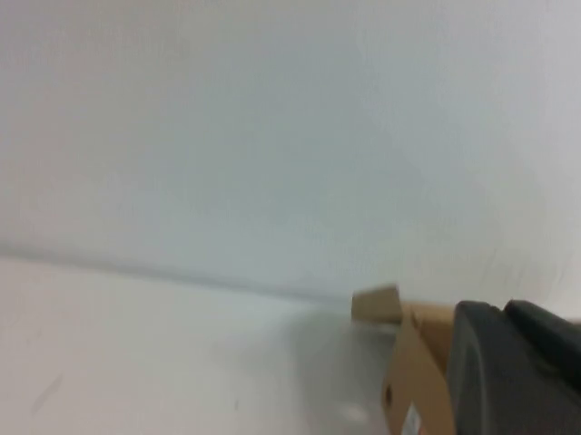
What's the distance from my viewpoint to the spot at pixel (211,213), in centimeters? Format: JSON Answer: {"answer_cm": 80.5}
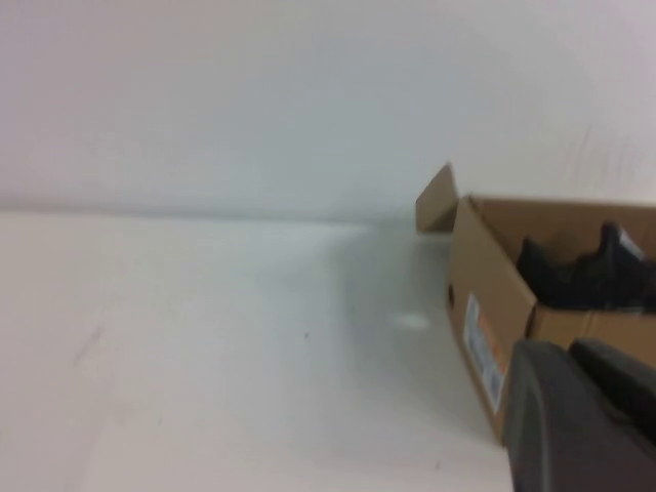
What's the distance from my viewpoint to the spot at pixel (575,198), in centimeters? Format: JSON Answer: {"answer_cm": 83.3}
